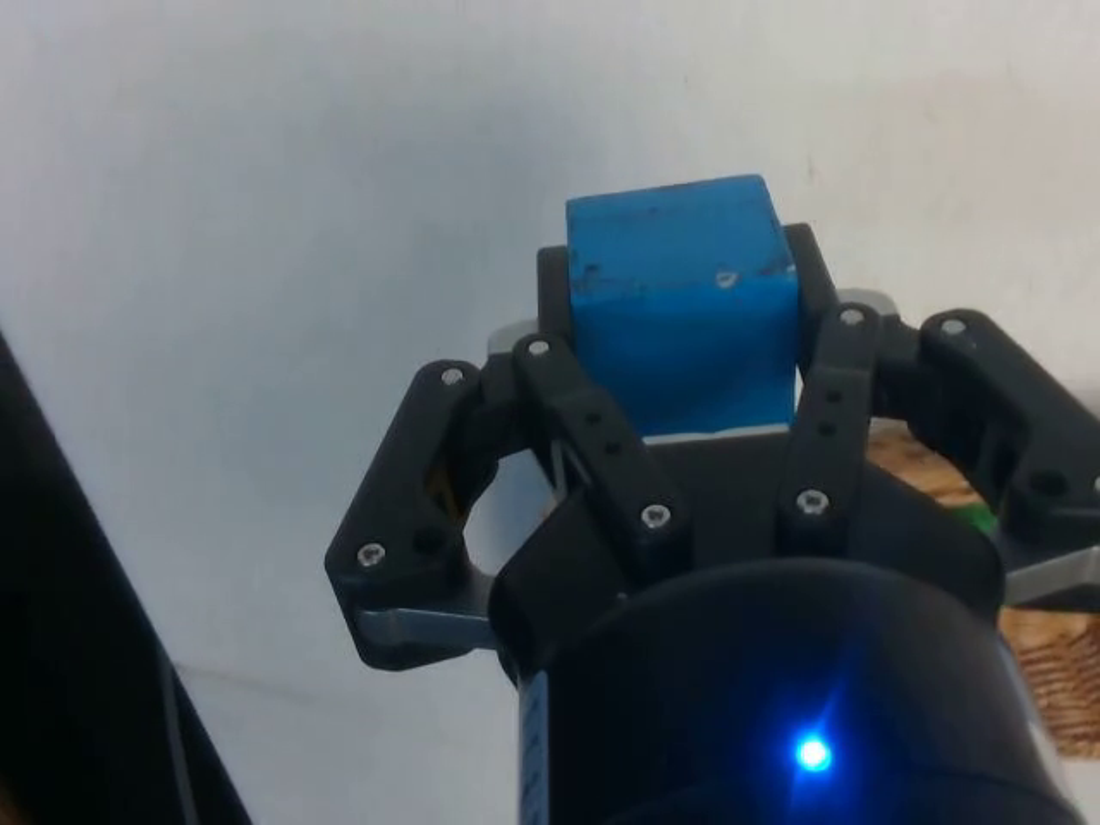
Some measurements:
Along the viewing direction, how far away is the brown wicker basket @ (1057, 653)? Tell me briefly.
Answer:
20.9 inches.
